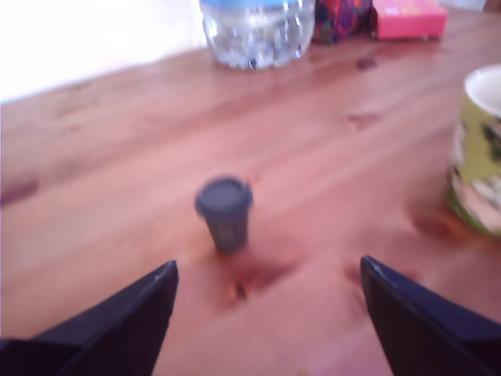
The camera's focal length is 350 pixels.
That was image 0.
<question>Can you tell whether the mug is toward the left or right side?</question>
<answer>right</answer>
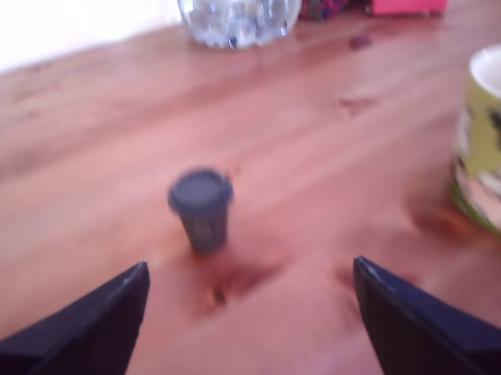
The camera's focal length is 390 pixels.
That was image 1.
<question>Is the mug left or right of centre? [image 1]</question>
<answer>right</answer>
